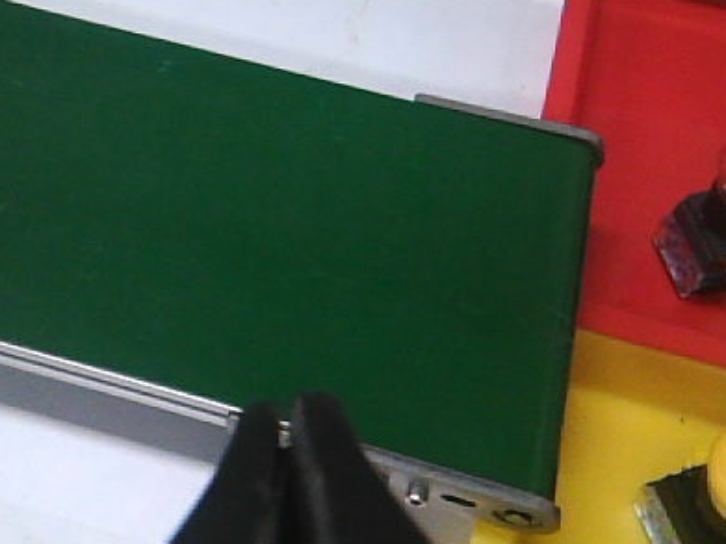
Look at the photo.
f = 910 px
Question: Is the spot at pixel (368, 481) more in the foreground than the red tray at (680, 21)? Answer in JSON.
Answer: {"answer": true}

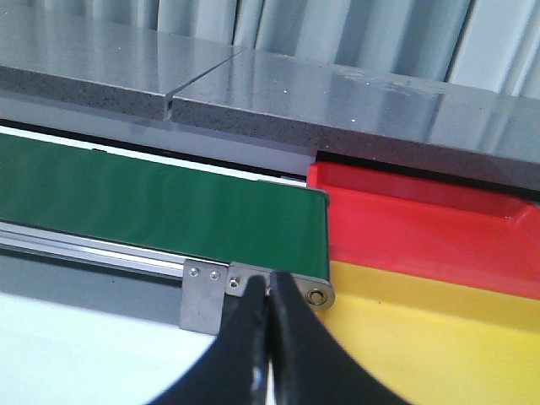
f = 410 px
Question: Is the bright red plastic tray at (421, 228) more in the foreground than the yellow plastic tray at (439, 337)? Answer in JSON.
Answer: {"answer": false}

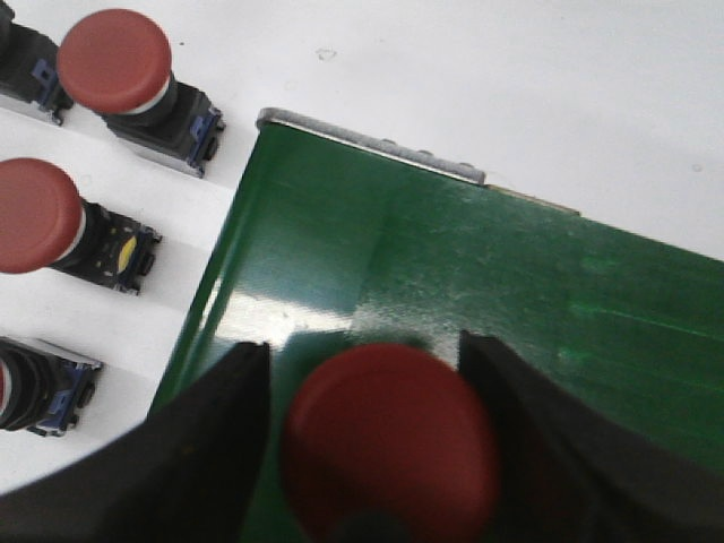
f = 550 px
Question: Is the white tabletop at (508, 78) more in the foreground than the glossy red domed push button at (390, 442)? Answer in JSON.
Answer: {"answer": false}

